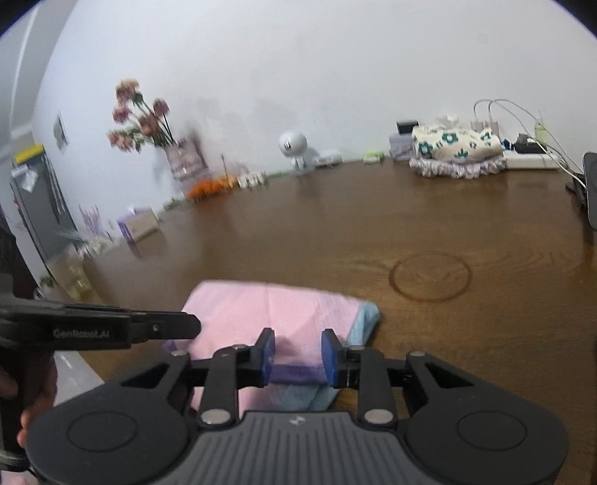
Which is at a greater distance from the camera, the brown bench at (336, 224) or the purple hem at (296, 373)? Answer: brown bench
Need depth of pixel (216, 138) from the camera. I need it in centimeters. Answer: 95.4
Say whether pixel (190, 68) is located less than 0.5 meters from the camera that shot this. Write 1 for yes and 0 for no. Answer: 0
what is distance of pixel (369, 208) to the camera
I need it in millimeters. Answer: 402
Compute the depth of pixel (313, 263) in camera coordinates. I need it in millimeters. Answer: 308
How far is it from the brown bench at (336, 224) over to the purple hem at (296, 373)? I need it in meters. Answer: 0.274
